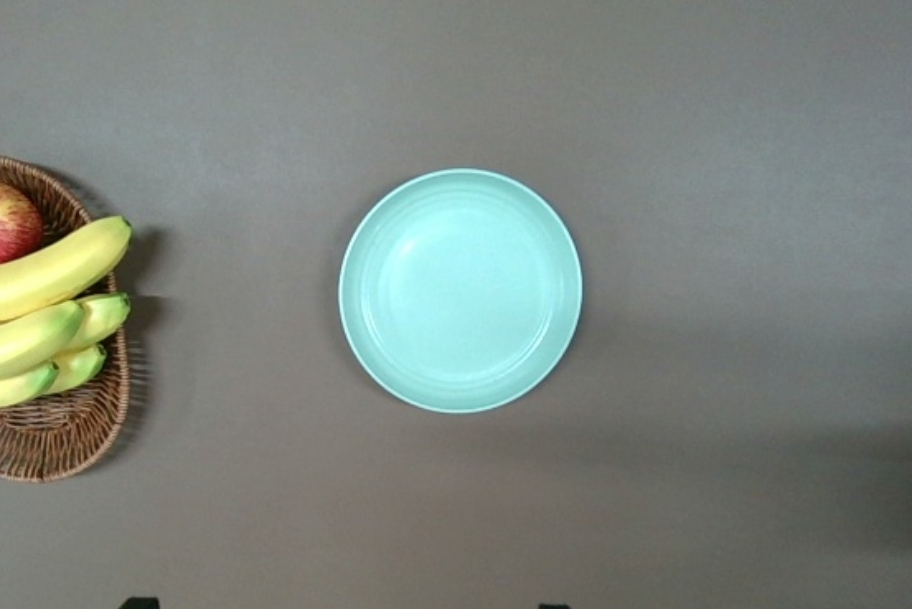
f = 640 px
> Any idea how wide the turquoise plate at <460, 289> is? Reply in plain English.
Around 20.1 cm, I'd say.
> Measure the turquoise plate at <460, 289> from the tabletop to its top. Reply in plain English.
I'd say 1.8 cm.
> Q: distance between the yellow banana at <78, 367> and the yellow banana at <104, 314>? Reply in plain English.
Approximately 5.5 cm.
